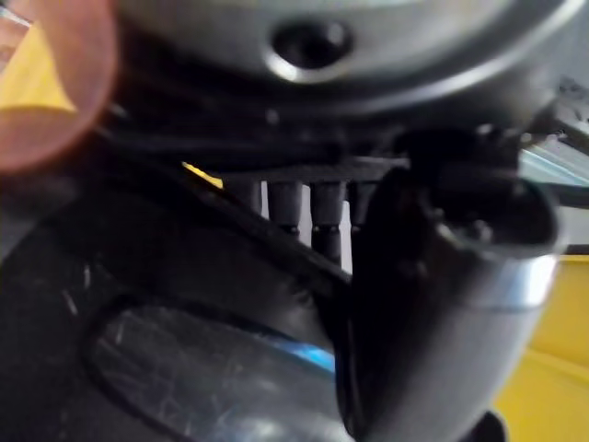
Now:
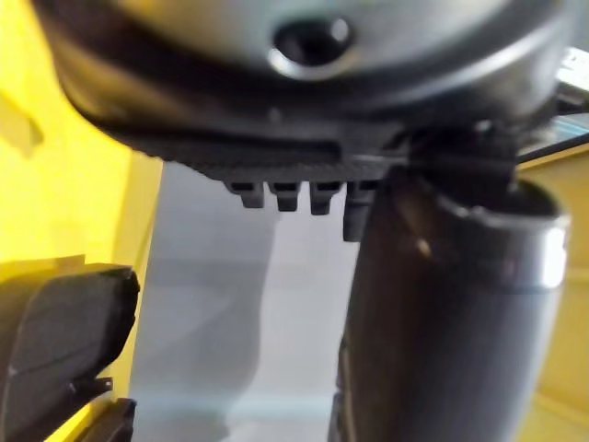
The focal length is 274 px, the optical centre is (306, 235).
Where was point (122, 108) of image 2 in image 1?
on the gripper
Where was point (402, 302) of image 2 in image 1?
on the gripper
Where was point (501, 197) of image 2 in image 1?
on the gripper
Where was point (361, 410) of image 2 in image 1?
on the gripper
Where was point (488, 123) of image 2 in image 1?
on the gripper
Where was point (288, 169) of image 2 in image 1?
on the gripper
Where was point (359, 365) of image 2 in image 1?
on the gripper
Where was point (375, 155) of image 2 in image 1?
on the gripper
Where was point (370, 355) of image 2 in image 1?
on the gripper
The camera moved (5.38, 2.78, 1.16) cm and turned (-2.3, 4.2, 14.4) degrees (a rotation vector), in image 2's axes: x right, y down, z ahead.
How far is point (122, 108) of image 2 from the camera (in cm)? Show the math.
In image 1: it moves with the camera, so can't triangulate
Estimated depth ≈ 4.5 cm
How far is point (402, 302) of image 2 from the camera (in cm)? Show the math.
In image 1: it moves with the camera, so can't triangulate
Estimated depth ≈ 5.2 cm
